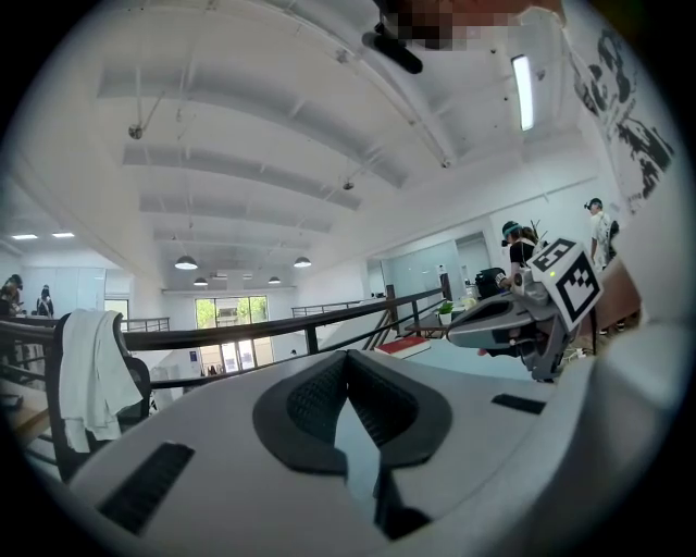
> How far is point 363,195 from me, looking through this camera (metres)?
It's about 4.497 m away.
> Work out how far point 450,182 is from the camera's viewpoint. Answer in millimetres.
Point 450,182 sits about 3068 mm away.
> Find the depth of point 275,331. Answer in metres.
Estimated at 0.821 m.
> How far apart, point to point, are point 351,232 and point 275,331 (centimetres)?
I'd say 485.2 cm.
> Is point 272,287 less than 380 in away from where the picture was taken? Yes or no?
Yes
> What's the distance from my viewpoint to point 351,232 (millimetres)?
Its depth is about 5342 mm.
